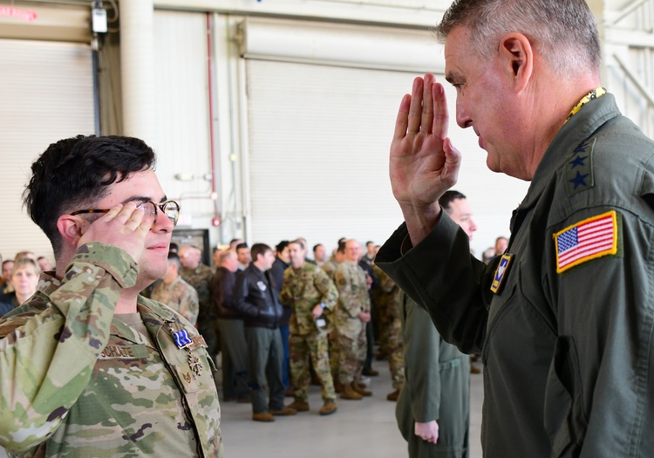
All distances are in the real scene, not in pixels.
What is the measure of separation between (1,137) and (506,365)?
1083 centimetres

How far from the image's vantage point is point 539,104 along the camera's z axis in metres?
1.29

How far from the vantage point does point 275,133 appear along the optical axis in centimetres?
1196

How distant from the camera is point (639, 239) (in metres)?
0.99

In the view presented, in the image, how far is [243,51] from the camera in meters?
11.6

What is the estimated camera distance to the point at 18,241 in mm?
10733

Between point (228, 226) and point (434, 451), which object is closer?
point (434, 451)

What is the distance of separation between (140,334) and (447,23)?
3.22ft

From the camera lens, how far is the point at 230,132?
11.6m

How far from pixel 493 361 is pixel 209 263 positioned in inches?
404

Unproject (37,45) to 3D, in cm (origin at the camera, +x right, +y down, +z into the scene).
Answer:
(-415, -263, 1097)

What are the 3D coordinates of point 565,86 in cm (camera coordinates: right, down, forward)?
(41, -24, 128)

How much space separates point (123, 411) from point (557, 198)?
3.34 feet

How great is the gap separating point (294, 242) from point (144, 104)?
3.49 metres

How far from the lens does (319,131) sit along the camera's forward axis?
12.3 meters

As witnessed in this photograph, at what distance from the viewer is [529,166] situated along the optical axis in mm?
1372

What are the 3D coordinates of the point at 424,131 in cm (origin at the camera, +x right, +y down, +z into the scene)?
(21, -22, 166)

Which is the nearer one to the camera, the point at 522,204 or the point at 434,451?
the point at 522,204

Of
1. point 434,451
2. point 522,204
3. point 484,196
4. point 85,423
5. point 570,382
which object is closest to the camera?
point 570,382

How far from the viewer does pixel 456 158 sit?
1.61 meters

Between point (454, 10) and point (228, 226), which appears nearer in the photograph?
point (454, 10)

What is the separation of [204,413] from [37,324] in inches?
19.0

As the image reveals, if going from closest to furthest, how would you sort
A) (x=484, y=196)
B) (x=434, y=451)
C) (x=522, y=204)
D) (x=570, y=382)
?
(x=570, y=382), (x=522, y=204), (x=434, y=451), (x=484, y=196)
